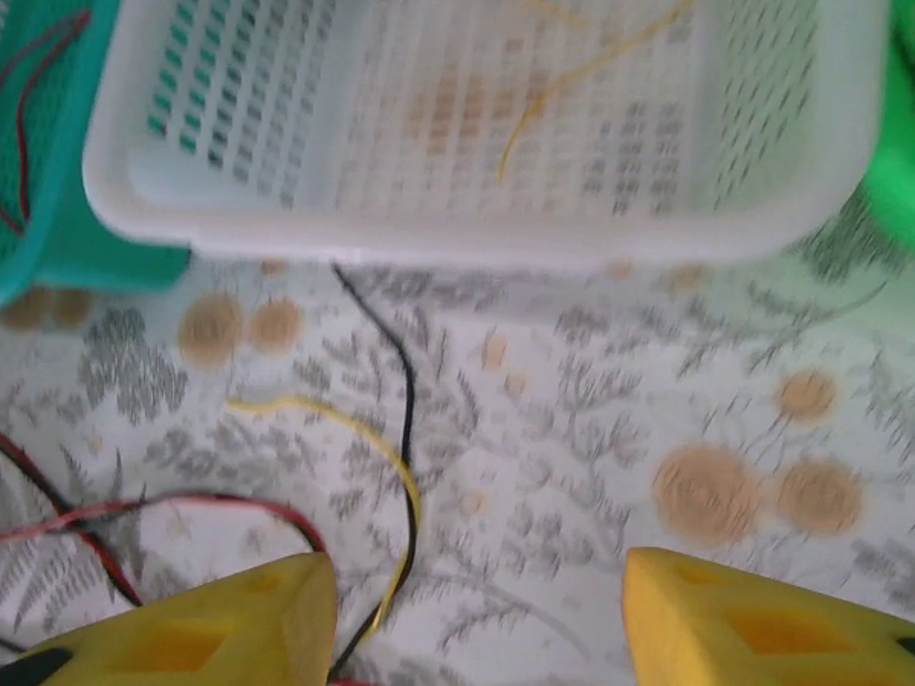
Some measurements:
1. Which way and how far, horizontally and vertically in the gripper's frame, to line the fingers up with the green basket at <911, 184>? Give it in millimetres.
right: 111 millimetres, up: 47 millimetres
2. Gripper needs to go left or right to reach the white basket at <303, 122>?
left
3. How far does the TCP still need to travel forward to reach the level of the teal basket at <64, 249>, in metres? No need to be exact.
around 0.17 metres
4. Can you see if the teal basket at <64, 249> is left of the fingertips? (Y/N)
Y
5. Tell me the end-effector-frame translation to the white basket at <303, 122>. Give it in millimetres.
left: 87 millimetres, up: 49 millimetres, forward: 261 millimetres
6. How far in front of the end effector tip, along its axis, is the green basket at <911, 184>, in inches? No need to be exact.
around 3 inches
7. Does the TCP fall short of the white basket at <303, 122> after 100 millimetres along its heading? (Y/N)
Y
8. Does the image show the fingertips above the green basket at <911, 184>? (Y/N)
N
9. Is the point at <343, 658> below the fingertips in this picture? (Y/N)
Y
